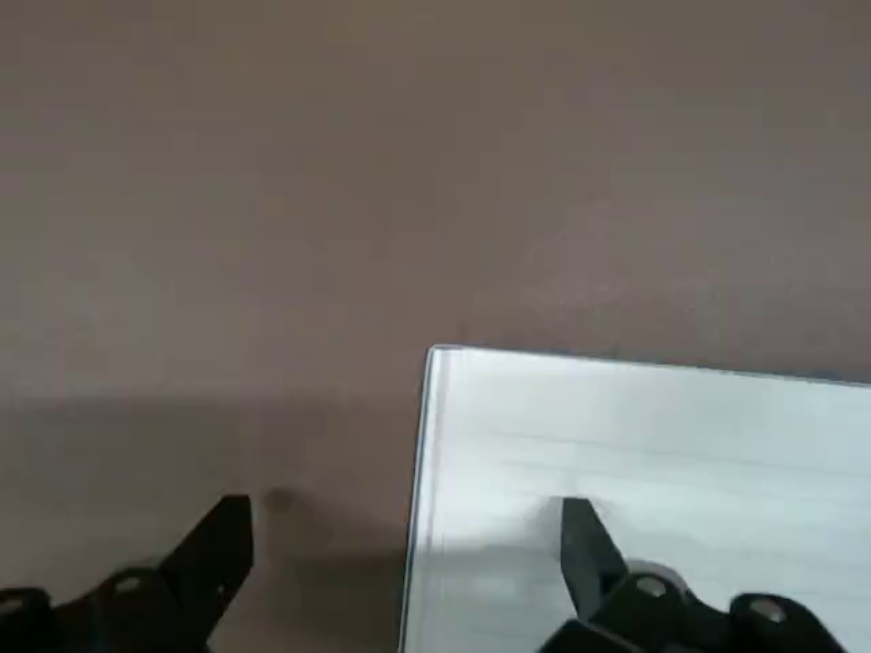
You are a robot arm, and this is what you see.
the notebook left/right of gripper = Right.
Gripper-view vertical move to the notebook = Up.
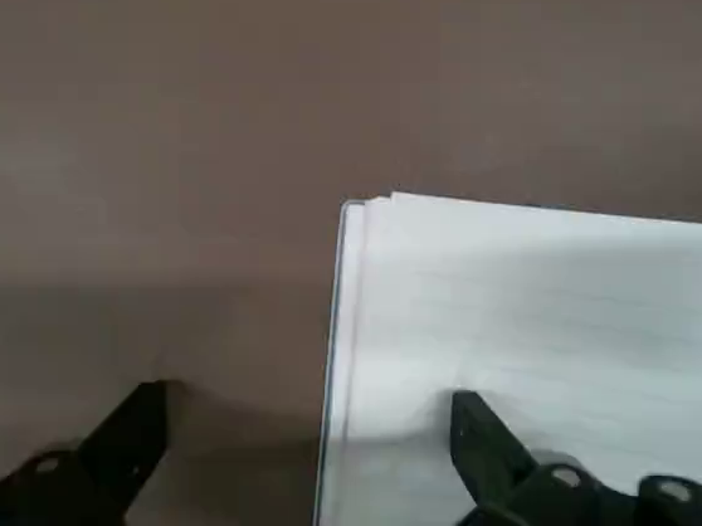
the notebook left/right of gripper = Right.
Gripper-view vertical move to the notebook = Up.
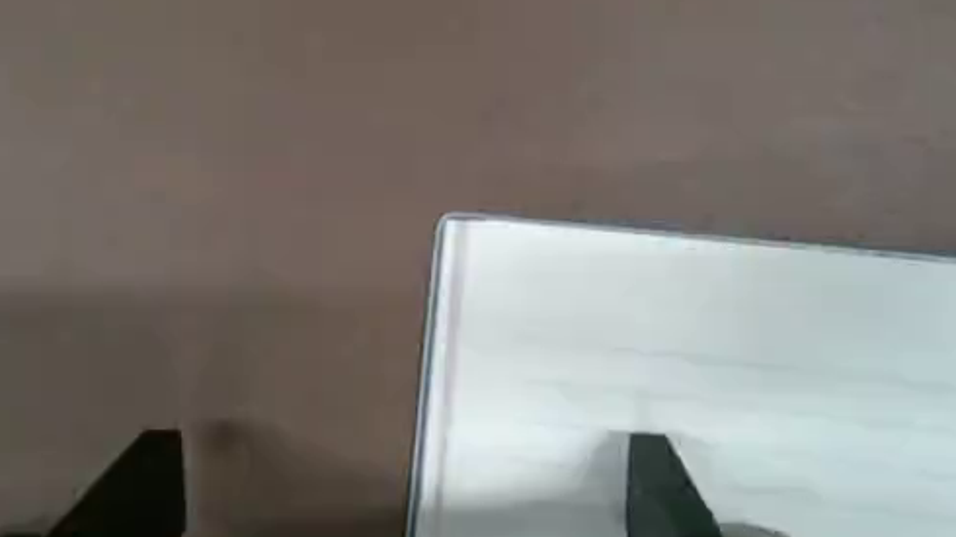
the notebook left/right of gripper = Right.
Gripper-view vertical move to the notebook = Up.
